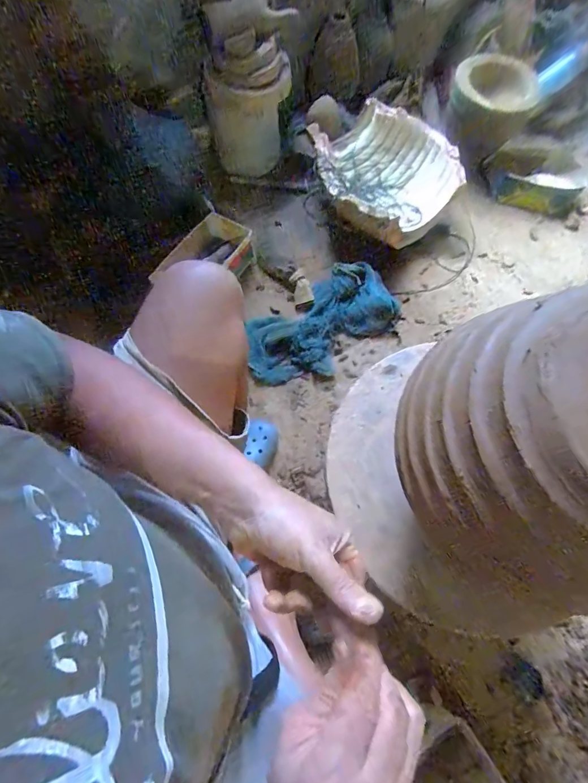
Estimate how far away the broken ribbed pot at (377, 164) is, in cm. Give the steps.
Endpoints: (308, 125), (438, 221)
Physical span ≈ 39.6 cm
Span in pixels = sqrt((438 - 308)^2 + (221 - 125)^2) = 162 px
Focal length ≈ 390 px
Depth = focal length * physical span / span in pixels = 390 * 39.6 / 162 = 95.3 cm
